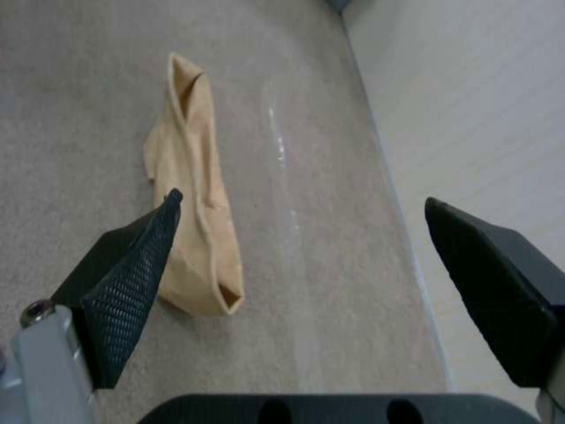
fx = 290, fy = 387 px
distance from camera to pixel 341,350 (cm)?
Approx. 37.6 cm.

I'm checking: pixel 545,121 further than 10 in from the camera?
Yes.

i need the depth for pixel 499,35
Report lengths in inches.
Approx. 23.9 in.

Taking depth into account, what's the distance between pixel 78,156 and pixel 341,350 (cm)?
Approx. 32.7 cm.

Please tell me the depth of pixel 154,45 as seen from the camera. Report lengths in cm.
Approx. 32.7 cm.

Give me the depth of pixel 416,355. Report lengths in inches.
Approx. 19.9 in.

